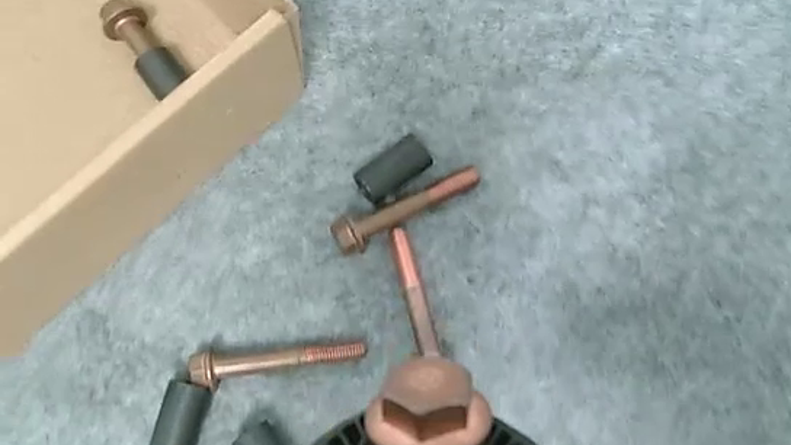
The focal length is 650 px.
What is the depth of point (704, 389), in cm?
32.5
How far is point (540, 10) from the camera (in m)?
0.336
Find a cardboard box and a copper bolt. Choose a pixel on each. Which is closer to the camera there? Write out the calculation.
Cardboard box: pixel (102, 157), depth ≈ 23.3 cm
Copper bolt: pixel (351, 233), depth ≈ 29.4 cm
Comparison: 23.3 < 29.4
Answer: cardboard box
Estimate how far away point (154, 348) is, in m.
0.293
